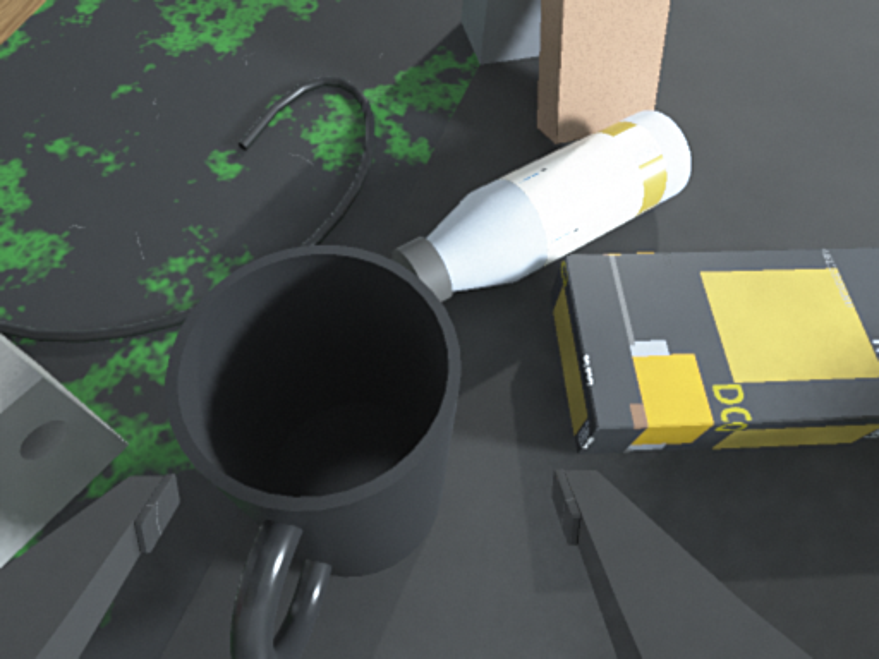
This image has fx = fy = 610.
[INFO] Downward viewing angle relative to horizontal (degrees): 61°
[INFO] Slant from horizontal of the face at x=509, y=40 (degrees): 90°
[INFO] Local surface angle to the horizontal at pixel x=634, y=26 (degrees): 67°
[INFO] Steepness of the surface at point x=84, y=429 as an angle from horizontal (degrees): 90°
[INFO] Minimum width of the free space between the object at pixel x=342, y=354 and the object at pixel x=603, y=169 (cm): 4.1cm
